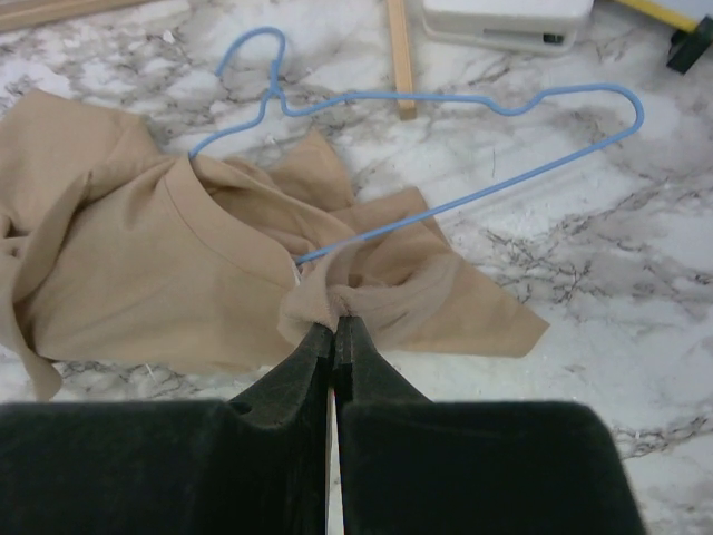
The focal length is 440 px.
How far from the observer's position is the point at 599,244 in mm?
303

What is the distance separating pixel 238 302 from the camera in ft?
0.904

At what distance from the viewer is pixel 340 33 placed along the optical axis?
330mm

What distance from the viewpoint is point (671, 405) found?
0.969 ft

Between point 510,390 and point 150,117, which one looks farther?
point 150,117

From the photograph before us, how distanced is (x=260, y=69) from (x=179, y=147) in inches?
3.47

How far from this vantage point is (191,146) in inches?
13.60

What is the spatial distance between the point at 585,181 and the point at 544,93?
69mm

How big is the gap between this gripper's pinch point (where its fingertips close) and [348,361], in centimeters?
4.9

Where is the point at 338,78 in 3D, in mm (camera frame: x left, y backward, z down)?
(15, -330, -144)

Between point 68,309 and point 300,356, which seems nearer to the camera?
point 300,356

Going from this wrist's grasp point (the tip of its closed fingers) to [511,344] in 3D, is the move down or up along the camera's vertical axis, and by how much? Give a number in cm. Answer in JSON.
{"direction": "down", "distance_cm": 3.3}

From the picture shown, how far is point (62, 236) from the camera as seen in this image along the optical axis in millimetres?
281

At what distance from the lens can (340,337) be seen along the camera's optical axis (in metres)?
0.120

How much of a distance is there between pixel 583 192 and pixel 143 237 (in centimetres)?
29.8

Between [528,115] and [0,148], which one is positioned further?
[0,148]

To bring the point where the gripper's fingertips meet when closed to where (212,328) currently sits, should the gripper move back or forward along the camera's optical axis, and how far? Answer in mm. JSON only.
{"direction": "forward", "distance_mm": 124}

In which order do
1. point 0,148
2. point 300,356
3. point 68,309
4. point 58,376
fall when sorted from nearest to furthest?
point 300,356, point 68,309, point 58,376, point 0,148

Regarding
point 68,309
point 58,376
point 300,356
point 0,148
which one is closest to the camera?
point 300,356

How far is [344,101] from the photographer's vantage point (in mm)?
329

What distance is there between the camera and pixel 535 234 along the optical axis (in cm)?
30.9

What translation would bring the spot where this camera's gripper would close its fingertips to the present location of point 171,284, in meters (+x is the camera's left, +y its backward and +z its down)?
(0.111, -0.125, -0.009)

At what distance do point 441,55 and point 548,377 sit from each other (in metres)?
0.244

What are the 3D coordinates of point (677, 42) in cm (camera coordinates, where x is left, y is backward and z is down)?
(-20.8, -28.3, -14.8)

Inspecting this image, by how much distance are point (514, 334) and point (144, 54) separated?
35.9 centimetres

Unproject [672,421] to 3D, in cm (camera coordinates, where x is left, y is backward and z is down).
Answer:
(-21.4, -29.5, 10.4)

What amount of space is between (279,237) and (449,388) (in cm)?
16.3
